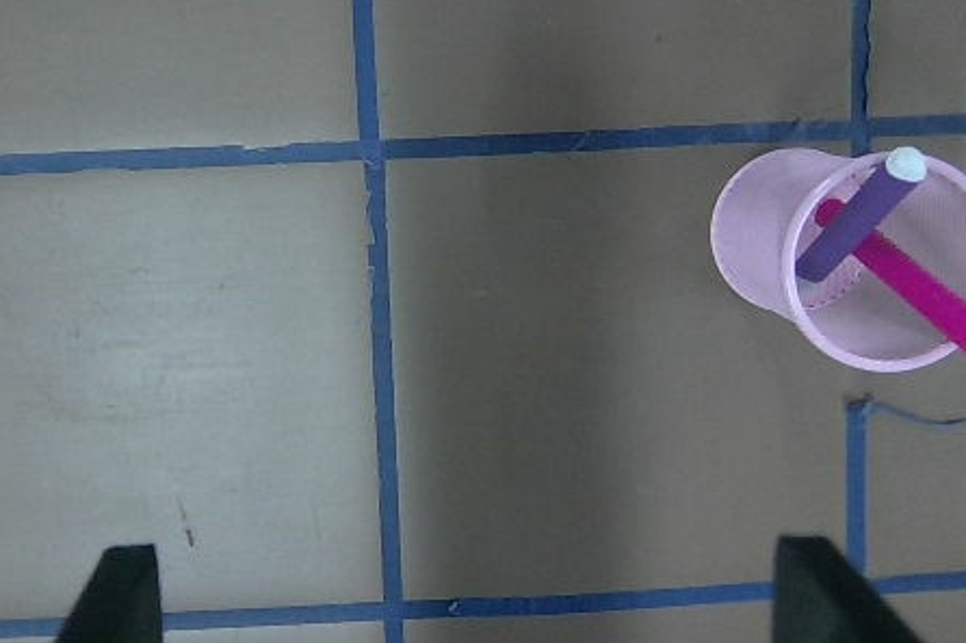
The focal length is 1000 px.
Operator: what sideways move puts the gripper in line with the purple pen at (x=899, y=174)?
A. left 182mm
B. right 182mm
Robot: B
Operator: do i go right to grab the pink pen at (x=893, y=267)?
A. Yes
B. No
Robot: A
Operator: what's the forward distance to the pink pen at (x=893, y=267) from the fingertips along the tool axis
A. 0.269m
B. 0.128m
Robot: A
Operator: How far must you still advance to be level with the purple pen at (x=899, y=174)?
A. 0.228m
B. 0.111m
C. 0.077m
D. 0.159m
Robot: A
